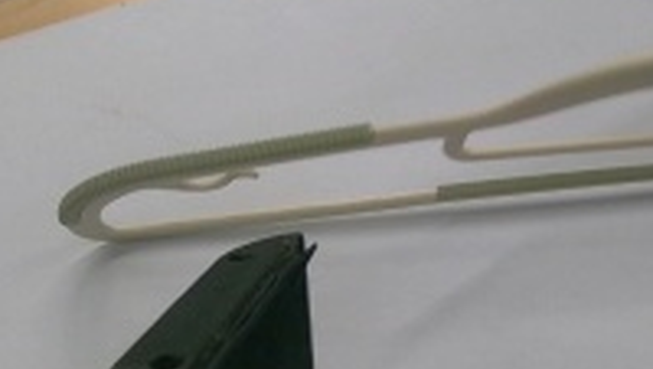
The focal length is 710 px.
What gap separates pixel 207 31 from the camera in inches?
16.33

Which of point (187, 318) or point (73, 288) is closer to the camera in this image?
point (187, 318)

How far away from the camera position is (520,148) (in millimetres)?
315

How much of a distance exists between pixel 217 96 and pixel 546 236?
0.179 meters

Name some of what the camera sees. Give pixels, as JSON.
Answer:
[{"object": "hanger", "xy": [566, 151]}]

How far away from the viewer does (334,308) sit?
0.851 feet

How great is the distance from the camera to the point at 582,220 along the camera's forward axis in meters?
0.282

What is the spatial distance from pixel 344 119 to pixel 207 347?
27.7 cm

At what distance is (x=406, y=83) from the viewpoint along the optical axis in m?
0.367

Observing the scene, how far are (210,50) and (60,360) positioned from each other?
19.6cm

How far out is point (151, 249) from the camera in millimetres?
290

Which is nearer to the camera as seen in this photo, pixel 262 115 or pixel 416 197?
pixel 416 197

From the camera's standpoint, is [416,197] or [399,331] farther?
[416,197]

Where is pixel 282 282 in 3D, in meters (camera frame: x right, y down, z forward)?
(-0.005, 0.012, 0.092)

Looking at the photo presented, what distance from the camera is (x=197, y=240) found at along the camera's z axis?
0.958 ft

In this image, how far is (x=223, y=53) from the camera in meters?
0.397

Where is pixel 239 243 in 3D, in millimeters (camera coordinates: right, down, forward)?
(-32, 23, 289)

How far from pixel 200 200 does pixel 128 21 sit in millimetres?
159
